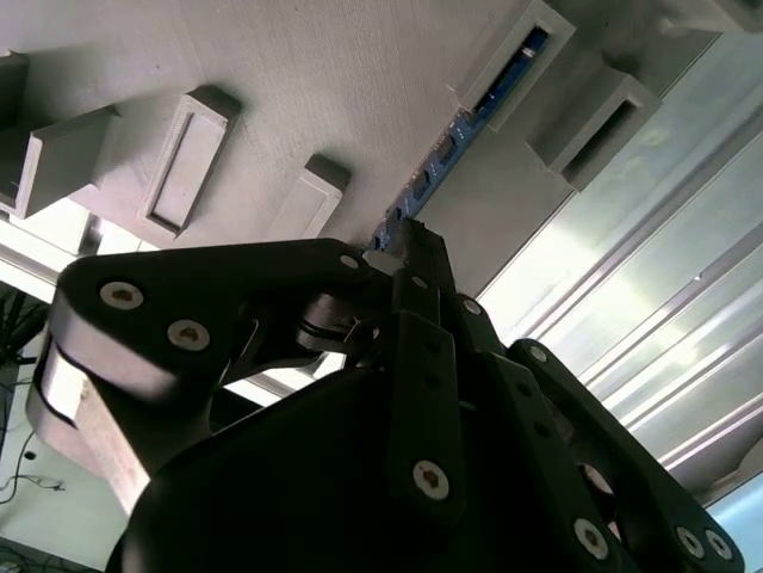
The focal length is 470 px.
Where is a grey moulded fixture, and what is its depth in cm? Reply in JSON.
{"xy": [208, 112], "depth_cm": 16.3}
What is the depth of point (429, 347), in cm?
9.7
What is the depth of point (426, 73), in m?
0.162
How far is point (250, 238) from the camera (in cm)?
19.9
